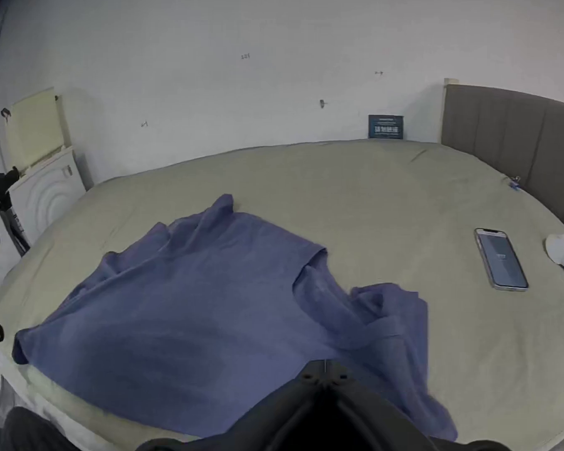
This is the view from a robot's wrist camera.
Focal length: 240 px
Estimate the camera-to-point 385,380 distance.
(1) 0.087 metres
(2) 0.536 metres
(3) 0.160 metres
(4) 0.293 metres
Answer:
(3) 0.160 metres
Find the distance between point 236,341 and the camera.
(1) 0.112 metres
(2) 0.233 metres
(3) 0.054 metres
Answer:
(2) 0.233 metres
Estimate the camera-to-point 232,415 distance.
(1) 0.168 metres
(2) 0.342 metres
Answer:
(1) 0.168 metres
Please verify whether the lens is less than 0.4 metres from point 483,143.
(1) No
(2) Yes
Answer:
(1) No
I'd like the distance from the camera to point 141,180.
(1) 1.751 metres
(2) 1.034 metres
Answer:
(2) 1.034 metres
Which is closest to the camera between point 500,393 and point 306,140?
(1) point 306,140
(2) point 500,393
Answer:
(2) point 500,393
